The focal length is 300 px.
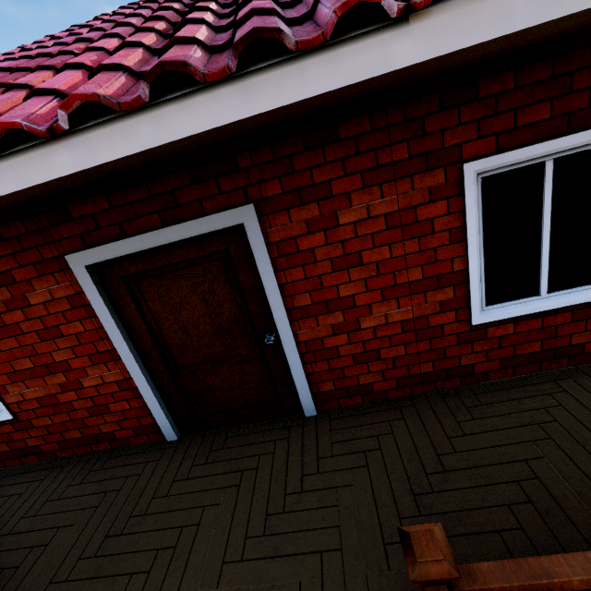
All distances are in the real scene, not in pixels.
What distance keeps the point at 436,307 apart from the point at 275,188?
176cm

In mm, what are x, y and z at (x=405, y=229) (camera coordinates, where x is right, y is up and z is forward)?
(915, 547, 2449)

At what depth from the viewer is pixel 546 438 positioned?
91.0 inches

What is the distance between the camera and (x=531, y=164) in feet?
7.41

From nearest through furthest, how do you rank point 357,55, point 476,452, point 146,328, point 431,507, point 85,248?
point 357,55 → point 431,507 → point 476,452 → point 85,248 → point 146,328

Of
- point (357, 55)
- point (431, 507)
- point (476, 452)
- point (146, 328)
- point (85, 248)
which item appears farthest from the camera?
point (146, 328)

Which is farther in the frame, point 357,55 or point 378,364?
point 378,364

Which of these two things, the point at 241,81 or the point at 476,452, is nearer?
the point at 241,81

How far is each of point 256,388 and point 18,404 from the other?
2.70 m

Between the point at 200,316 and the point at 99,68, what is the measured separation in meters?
1.96

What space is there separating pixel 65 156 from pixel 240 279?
57.1 inches

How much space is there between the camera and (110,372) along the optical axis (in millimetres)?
3105

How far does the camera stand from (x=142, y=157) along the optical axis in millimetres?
1907

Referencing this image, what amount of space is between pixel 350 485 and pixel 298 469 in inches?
19.0

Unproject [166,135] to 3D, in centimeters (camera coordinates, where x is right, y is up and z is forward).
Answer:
(-74, 92, 169)

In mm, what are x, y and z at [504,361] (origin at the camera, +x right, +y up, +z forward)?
(2039, -644, 2881)

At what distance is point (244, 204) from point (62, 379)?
9.04 ft

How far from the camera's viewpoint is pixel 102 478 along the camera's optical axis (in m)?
3.12

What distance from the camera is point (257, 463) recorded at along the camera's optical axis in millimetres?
2797

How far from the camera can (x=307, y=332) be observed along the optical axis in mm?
2844

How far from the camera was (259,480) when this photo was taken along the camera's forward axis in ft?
8.61

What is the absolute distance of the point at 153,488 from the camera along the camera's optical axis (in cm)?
283
